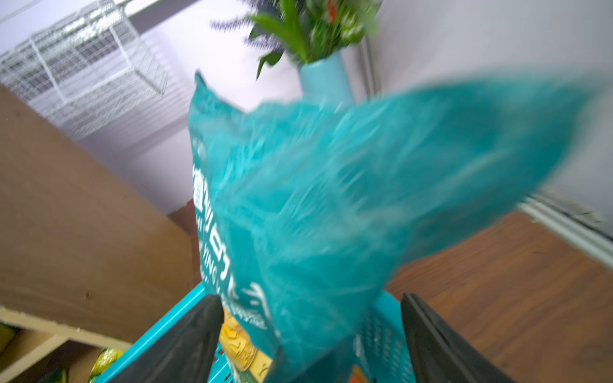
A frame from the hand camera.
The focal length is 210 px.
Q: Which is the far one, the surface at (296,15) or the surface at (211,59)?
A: surface at (211,59)
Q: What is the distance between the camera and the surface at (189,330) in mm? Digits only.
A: 73
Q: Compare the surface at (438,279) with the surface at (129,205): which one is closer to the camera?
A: surface at (438,279)
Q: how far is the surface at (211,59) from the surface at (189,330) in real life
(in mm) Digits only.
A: 561
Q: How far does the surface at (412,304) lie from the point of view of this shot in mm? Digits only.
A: 87
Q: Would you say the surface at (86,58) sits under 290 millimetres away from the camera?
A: no
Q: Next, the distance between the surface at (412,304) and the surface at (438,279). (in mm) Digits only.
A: 238
